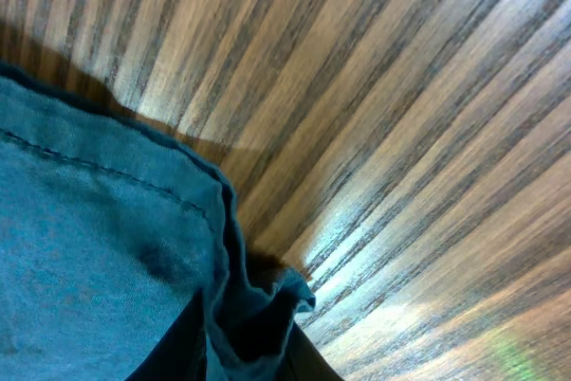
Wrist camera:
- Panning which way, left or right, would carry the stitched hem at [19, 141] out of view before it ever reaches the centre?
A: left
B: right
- B
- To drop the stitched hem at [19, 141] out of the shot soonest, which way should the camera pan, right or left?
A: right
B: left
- A
